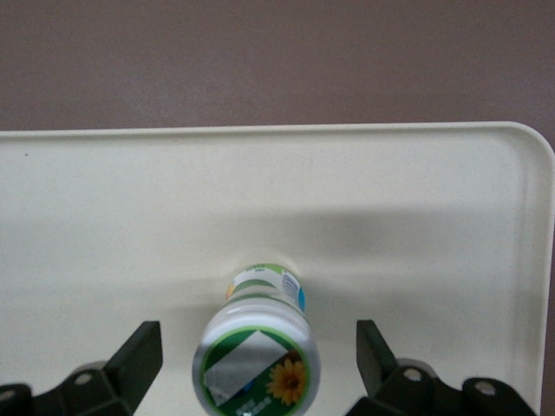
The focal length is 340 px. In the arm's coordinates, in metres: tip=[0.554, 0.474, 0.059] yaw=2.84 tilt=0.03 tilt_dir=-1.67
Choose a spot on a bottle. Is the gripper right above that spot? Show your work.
Bottle: at (257, 359)
Where the gripper would land: (260, 323)
Gap right in the picture ≈ -0.001 m
Gap up in the picture ≈ -0.008 m
Picture right, in the arm's axes = (cos(yaw), sin(yaw)) = (cos(2.84), sin(2.84)) = (-0.955, 0.297)
Picture up, in the arm's axes = (-sin(yaw), cos(yaw)) = (-0.297, -0.955)
Move = gap right × picture right + gap up × picture up = -0.001 × (-0.955, 0.297) + (-0.008) × (-0.297, -0.955) = (0.003, 0.007) m
Goal = tip + move = (0.554, 0.474) + (0.003, 0.007) = (0.557, 0.481) m
Distance to move = √(0.003² + 0.007²) = 0.008 m
Lined up (within 0.02 m)? 0.008 < 0.02, so yes
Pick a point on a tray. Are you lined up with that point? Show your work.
Tray: at (411, 227)
Where the gripper would land: (260, 323)
Gap right in the picture ≈ 0.094 m
Gap up in the picture ≈ 0.032 m
Picture right, in the arm's axes = (cos(yaw), sin(yaw)) = (cos(2.84), sin(2.84)) = (-0.955, 0.297)
Picture up, in the arm's axes = (-sin(yaw), cos(yaw)) = (-0.297, -0.955)
Move = gap right × picture right + gap up × picture up = 0.094 × (-0.955, 0.297) + 0.032 × (-0.297, -0.955) = (-0.099, -0.003) m
Goal = tip + move = (0.554, 0.474) + (-0.099, -0.003) = (0.455, 0.471) m
Distance to move = √((-0.099)² + (-0.003)²) = 0.099 m
Lined up (within 0.02 m)? 0.099 ≥ 0.02, so no
